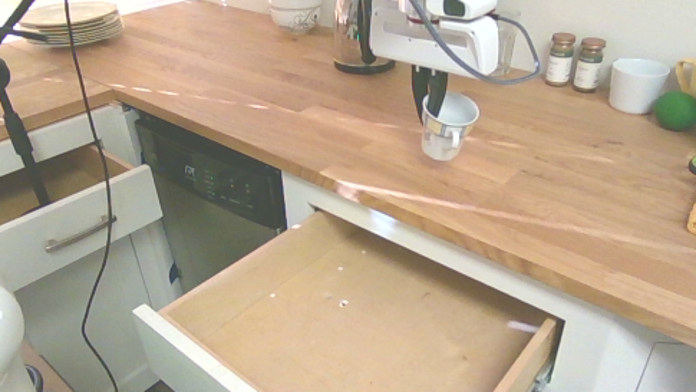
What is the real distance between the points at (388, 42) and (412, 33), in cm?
4.6
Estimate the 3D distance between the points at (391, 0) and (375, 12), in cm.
2.7
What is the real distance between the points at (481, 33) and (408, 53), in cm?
12.7
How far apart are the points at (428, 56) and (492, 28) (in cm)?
9.8
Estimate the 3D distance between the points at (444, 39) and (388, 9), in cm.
9.8
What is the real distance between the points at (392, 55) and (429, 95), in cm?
8.0
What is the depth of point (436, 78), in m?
0.792
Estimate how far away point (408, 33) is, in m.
0.784
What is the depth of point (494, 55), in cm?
73.0
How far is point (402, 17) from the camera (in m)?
0.777
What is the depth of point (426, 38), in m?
0.765
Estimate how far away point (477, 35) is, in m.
0.704
